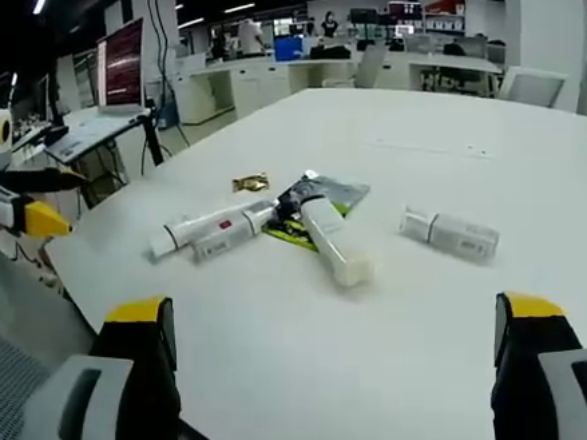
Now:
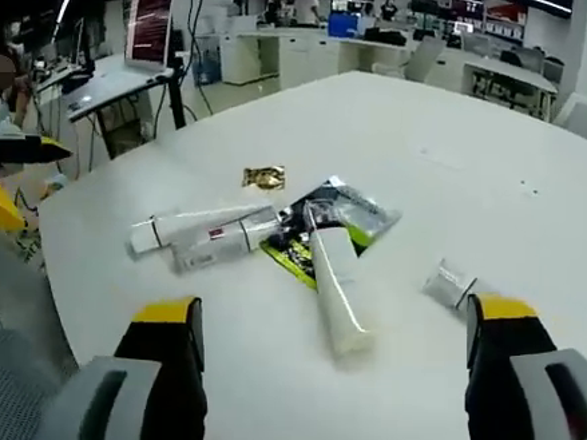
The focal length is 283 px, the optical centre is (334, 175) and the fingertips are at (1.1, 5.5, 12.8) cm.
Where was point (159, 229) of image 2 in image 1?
[175, 232]
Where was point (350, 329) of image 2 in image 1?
[342, 263]
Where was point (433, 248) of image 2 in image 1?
[400, 203]
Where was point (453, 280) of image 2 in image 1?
[421, 220]
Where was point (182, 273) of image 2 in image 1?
[200, 263]
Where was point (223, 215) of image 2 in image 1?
[226, 213]
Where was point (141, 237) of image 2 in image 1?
[159, 242]
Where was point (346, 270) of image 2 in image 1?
[333, 223]
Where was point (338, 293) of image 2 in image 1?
[328, 242]
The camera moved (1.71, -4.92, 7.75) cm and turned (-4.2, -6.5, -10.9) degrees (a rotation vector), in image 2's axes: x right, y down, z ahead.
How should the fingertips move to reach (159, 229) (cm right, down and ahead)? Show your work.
Match in image 1: (175, 232)
Lens distortion: large, but it has little effect on this depth
Corrected for the turn = (175, 232) rotated by (4.2, 6.5, 10.9) degrees = (210, 182)
Parallax in x = 210 - 159 = 51 px
Pixels from centre = 210 - 334 = -124 px
Depth = (focal length * move right - pixels from centre * move ahead) / parallax = (283 * 1.71 - (-124) * 7.75) / 51 = (483.93 - (-961)) / 51 = 1444.93 / 51 = 28.3 cm
Right of the camera ~ -20.5 cm
Down from the camera ~ 6.4 cm
From the fingertips = (right, down, depth) - fingertips = (-20.5, 6.4, 28.3) - (1.1, 5.5, 12.8) = (-21.6, 0.9, 15.5) cm
Between the fingers? no
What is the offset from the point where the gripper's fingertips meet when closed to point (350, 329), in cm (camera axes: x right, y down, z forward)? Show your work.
Match in image 1: (342, 263)
Lens distortion: too large to triangulate
Depth ~ 18.9 cm
Right of the camera ~ 1.2 cm
Down from the camera ~ 11.6 cm
From the fingertips = (right, down, depth) - fingertips = (1.2, 11.6, 18.9) - (1.1, 5.5, 12.8) = (0.1, 6.1, 6.1) cm
Between the fingers? no
